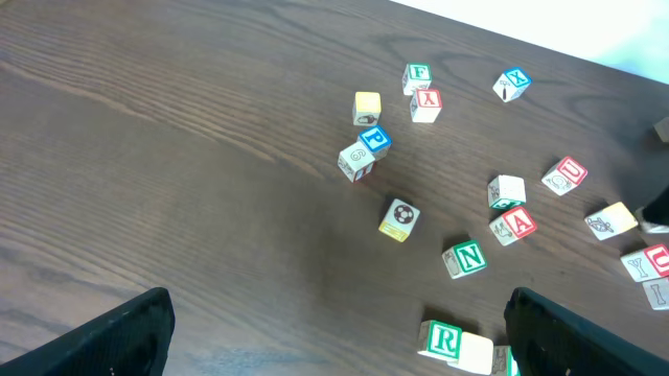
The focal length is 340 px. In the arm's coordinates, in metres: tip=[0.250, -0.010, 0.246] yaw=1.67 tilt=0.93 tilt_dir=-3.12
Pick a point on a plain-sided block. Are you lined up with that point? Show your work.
Plain-sided block: at (612, 220)
Where the gripper would land if it went straight down: (304, 343)
Gap right in the image ≈ 0.335 m
Gap up in the image ≈ 0.128 m
Image right, in the arm's axes = (cos(yaw), sin(yaw)) = (cos(1.67), sin(1.67)) = (-0.099, 0.995)
Image up, in the arm's axes = (-sin(yaw), cos(yaw)) = (-0.995, -0.099)
Move = gap right * image right + gap up * image up = 0.335 * (-0.099, 0.995) + 0.128 * (-0.995, -0.099) = (-0.161, 0.321) m
New position = tip + move = (0.250, -0.010) + (-0.161, 0.321) = (0.089, 0.311) m
Distance to move = sqrt((-0.161)^2 + 0.321^2) = 0.359 m
Lined up (within 0.02 m)? 0.359 >= 0.02, so no
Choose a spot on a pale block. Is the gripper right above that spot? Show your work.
Pale block: at (562, 178)
Where the gripper would land if it went straight down: (304, 343)
Gap right in the image ≈ 0.296 m
Gap up in the image ≈ 0.183 m
Image right, in the arm's axes = (cos(yaw), sin(yaw)) = (cos(1.67), sin(1.67)) = (-0.099, 0.995)
Image up, in the arm's axes = (-sin(yaw), cos(yaw)) = (-0.995, -0.099)
Move = gap right * image right + gap up * image up = 0.296 * (-0.099, 0.995) + 0.183 * (-0.995, -0.099) = (-0.211, 0.276) m
New position = tip + move = (0.250, -0.010) + (-0.211, 0.276) = (0.039, 0.266) m
Distance to move = sqrt((-0.211)^2 + 0.276^2) = 0.347 m
Lined up (within 0.02 m)? 0.347 >= 0.02, so no
